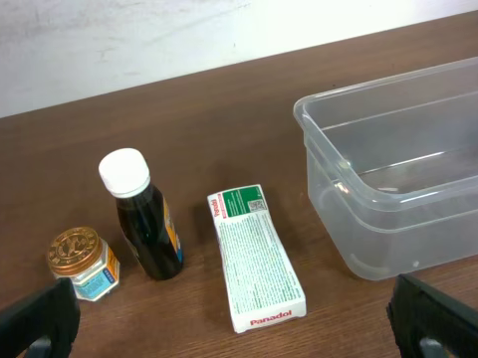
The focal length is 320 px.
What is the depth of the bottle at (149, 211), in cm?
22.9
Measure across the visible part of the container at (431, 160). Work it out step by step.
True span: about 15.6 cm
Edges: (420, 71), (463, 257)
Apparent span = sqrt((463 - 420)^2 + (257 - 71)^2) = 191 px
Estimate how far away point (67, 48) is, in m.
0.53
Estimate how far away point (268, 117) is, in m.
0.45
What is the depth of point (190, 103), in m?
0.51
